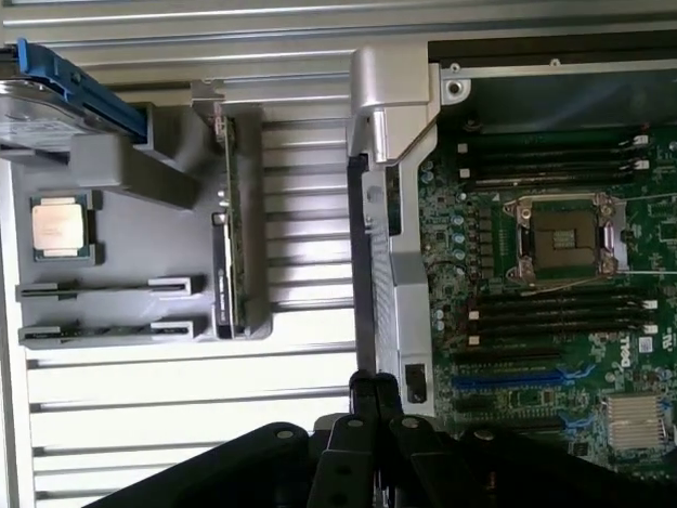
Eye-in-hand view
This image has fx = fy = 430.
- Distance (pixel <310, 403>, the ram located at <102, 287>): 0.208 m
- the ram located at <102, 287> range from camera: 0.367 m
- distance camera to pixel <309, 217>: 0.376 m
